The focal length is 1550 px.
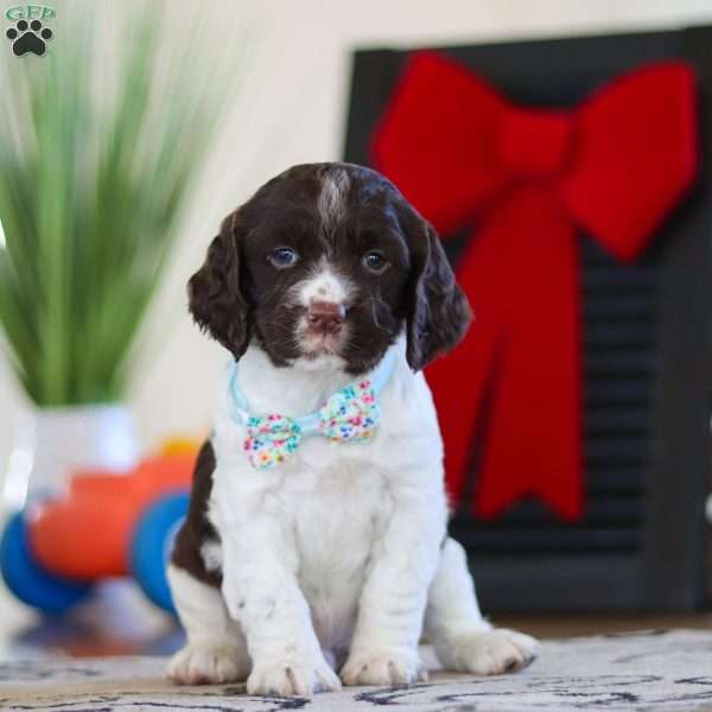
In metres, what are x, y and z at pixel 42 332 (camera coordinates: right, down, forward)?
(-0.87, -0.06, 4.28)

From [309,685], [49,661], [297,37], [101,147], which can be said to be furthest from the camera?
[297,37]

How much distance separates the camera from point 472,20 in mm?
5727

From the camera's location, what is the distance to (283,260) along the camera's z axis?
1.97 metres

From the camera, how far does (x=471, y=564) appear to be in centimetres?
324

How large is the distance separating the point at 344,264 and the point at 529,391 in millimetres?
1338

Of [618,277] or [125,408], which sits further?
[125,408]

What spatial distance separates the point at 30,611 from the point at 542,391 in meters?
1.64

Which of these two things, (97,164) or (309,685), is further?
(97,164)

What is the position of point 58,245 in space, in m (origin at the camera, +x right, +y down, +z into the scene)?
(-0.78, -0.29, 4.07)

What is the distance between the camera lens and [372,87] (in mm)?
3455

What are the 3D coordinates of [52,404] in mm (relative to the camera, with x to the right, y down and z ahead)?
(-844, 134, 4309)

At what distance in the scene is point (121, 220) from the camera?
4234mm

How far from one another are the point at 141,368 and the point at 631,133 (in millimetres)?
2511

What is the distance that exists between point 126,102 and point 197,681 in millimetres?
2401

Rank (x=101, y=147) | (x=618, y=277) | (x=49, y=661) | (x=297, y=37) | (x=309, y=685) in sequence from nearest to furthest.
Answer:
(x=309, y=685) → (x=49, y=661) → (x=618, y=277) → (x=101, y=147) → (x=297, y=37)

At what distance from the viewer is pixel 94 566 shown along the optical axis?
381cm

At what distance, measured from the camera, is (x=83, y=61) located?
3.96 m

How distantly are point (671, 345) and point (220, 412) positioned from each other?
4.57 ft

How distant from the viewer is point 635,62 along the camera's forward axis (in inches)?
130

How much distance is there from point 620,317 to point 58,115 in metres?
1.56

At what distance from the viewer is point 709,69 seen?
323cm

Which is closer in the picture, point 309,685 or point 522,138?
point 309,685
